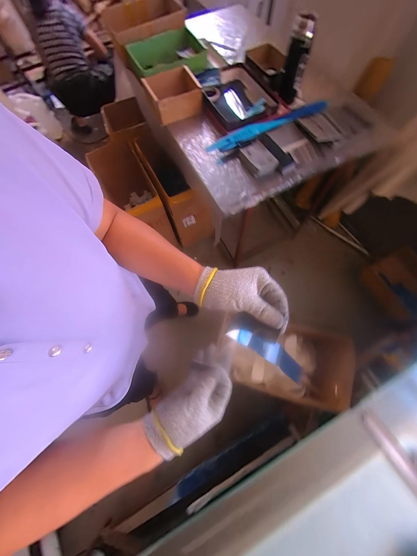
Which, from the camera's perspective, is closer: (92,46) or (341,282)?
(341,282)

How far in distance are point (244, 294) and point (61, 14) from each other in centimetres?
279.4

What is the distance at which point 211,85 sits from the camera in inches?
35.17

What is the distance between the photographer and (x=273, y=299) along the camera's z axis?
26.2 cm

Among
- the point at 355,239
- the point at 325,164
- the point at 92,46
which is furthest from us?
the point at 92,46

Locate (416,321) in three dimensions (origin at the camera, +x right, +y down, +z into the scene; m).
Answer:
(1.213, 0.253, 1.146)

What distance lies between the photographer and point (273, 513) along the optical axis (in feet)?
1.314

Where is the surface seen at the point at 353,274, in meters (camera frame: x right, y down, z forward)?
(1.068, -0.027, 1.445)

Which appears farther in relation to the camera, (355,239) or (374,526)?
(355,239)

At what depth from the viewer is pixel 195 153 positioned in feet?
2.567

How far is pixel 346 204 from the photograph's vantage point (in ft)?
3.767

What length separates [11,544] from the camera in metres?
0.213

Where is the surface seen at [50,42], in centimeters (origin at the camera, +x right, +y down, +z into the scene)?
(-136.5, -203.8, 169.8)

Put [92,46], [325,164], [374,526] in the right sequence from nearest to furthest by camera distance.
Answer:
[374,526] < [325,164] < [92,46]

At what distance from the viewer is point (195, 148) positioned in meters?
0.794

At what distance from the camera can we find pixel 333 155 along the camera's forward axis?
789 millimetres

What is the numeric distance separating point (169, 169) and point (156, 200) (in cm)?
28.8

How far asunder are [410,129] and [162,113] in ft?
3.353

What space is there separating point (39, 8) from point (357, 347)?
3465mm

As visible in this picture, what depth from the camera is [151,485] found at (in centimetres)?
99.7

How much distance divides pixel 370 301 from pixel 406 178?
79.3 centimetres

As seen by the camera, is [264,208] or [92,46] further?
[92,46]

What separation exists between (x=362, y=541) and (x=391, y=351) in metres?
1.039
